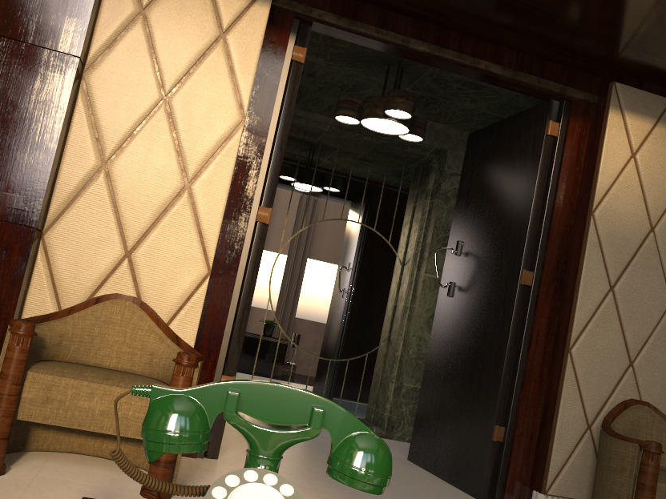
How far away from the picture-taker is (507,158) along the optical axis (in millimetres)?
3426

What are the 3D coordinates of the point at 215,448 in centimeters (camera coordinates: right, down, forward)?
(-45, 77, 274)

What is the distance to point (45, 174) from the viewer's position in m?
2.40

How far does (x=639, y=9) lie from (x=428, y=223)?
87.0 inches

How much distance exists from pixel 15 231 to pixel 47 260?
161mm

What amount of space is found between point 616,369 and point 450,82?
176 centimetres

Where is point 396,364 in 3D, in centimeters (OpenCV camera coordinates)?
(41, 73, 454)

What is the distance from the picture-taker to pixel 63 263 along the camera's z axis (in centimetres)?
249

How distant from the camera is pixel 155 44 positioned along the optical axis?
261cm

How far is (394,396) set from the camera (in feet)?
14.7

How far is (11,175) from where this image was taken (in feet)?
7.81

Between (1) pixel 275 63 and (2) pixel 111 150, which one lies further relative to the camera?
(1) pixel 275 63

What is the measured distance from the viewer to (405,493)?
282 centimetres

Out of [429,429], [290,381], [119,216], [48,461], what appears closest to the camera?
[48,461]

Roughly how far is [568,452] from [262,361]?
2.17 m

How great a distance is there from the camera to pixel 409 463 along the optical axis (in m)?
3.60

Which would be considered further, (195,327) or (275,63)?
(275,63)

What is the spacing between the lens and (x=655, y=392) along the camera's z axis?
2998mm

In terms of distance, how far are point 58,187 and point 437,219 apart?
8.56ft

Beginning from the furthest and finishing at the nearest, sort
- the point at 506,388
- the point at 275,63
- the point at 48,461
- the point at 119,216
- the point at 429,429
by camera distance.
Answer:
the point at 429,429
the point at 506,388
the point at 275,63
the point at 119,216
the point at 48,461

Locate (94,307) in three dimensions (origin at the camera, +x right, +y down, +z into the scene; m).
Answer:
(-0.80, 0.20, 2.39)

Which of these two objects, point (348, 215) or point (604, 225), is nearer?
point (604, 225)

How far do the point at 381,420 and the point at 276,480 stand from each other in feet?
13.6
